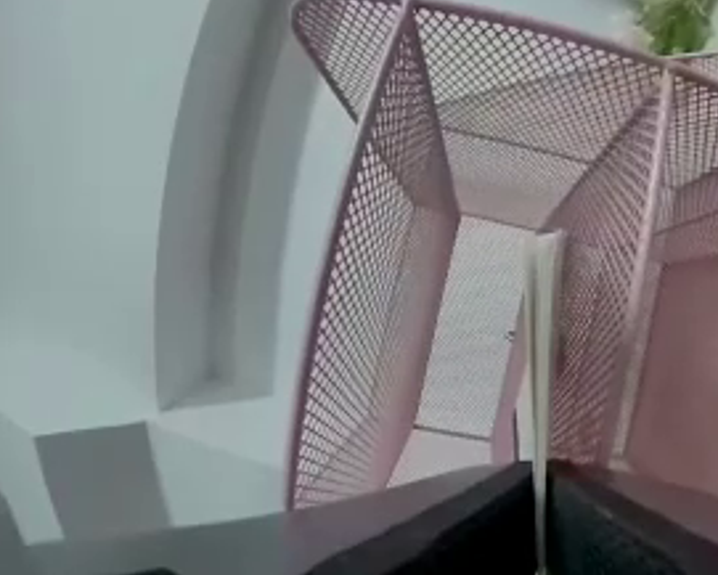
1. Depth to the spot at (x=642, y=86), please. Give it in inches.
About 3.6 in
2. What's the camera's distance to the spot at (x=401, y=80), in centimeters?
About 11.6 cm
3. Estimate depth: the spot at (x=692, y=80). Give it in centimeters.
About 7.8 cm
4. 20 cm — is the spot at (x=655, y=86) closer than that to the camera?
Yes
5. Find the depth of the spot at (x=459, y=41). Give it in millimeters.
About 111 mm
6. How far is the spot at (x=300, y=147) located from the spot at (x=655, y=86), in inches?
About 28.8 in
